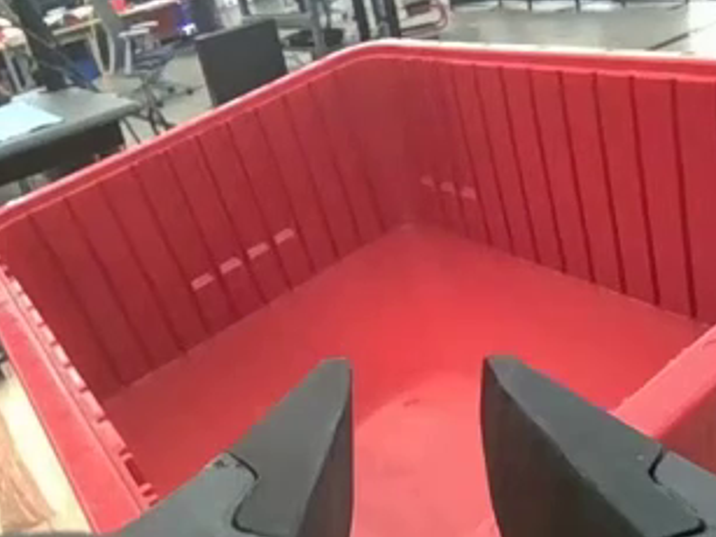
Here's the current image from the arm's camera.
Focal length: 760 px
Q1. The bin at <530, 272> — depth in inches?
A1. 27.2

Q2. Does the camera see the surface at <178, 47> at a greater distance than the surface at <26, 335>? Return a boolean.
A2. True

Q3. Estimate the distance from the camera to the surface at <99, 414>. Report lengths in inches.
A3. 13.2

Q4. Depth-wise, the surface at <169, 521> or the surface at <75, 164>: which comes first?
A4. surface at <169, 521>

